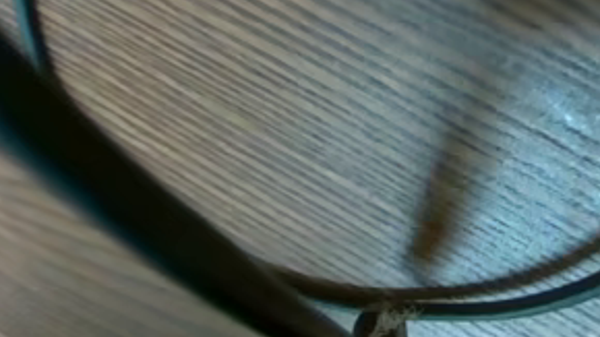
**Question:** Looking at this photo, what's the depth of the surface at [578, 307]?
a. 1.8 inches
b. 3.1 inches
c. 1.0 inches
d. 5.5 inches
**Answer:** d

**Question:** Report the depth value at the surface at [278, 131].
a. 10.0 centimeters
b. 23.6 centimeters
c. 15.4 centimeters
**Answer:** c

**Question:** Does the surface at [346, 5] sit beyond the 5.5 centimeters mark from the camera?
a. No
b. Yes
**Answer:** b

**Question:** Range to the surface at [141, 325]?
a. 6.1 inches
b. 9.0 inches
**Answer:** b

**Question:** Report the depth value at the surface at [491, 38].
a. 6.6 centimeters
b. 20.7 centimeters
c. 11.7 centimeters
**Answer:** c

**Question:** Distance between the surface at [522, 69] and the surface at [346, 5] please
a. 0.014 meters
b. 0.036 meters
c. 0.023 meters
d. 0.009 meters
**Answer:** b

